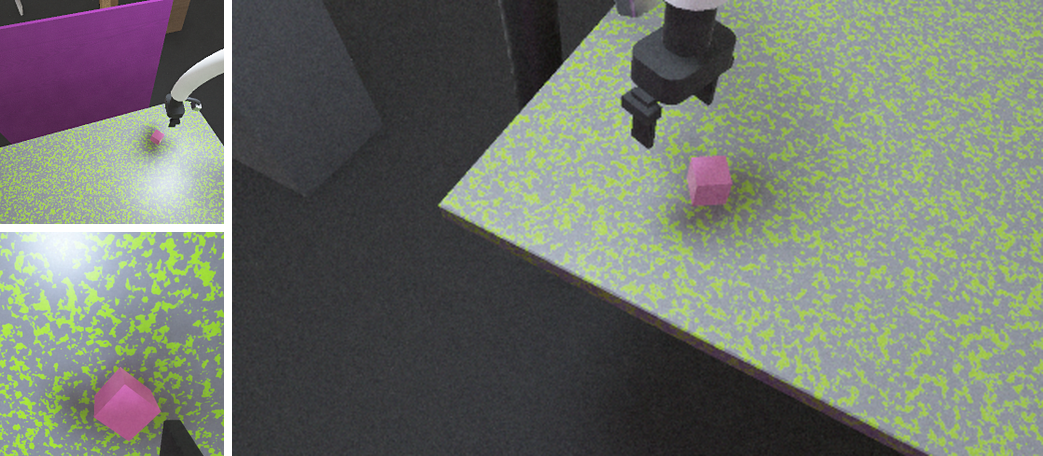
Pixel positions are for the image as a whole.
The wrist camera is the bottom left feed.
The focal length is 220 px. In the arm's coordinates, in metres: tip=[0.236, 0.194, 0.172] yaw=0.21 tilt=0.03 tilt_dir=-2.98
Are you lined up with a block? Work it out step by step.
Block: pixel (125, 405)
Where the gripper would land: (85, 358)
Error right in the picture ~ 0.034 m
Error up in the picture ~ -0.027 m
Picture right, in the arm's axes = (cos(yaw), sin(yaw)) = (cos(0.21), sin(0.21)) = (0.978, 0.208)
Picture up, in the arm's axes = (-sin(yaw), cos(yaw)) = (-0.208, 0.978)
Move = error right * picture right + error up * picture up = 0.034 * (0.978, 0.208) + (-0.027) * (-0.208, 0.978) = (0.039, -0.019) m
New position = tip + move = (0.236, 0.194) + (0.039, -0.019) = (0.275, 0.175) m
Length of the move = sqrt(0.039**2 + (-0.019)**2) = 0.043 m
Lined up (within 0.02 m)? 0.043 >= 0.02, so no
